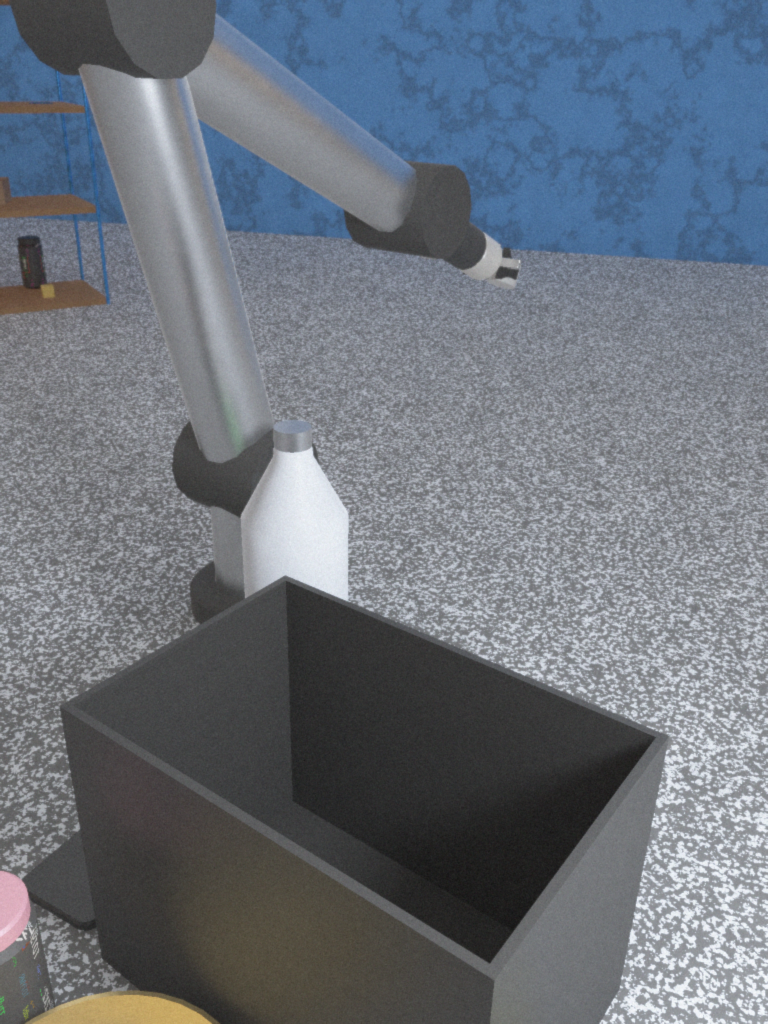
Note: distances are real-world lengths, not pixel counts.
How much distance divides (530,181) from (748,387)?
58.89 inches

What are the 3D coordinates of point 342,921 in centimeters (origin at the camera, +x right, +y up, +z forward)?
(-2.0, -19.8, 44.6)

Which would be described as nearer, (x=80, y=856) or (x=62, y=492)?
(x=80, y=856)

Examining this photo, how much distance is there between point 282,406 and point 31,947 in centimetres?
121.6

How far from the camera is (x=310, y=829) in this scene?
29.72 inches

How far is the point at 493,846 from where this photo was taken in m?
0.652

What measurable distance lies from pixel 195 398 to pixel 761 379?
1385mm

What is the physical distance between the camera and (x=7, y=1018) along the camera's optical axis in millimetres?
552

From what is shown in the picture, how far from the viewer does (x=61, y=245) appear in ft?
10.014

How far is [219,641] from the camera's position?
0.645m

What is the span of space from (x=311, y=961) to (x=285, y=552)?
319 millimetres

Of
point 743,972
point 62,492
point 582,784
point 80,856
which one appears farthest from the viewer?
point 62,492

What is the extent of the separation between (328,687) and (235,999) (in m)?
0.225

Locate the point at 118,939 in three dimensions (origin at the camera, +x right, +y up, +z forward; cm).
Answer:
(-17.8, -28.7, 61.7)

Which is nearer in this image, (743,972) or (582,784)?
(582,784)

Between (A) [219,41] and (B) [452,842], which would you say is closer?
(B) [452,842]

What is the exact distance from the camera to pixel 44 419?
159.7 cm

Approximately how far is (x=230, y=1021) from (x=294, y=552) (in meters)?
0.322

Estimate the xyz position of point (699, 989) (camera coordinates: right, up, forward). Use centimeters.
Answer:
(21.7, -32.9, 63.4)

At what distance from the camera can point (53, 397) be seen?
1.701 meters

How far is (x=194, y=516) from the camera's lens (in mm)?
1272

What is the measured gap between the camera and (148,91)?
720 millimetres

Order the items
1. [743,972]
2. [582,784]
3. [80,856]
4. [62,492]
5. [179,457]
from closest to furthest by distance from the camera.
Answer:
[582,784] < [743,972] < [80,856] < [179,457] < [62,492]
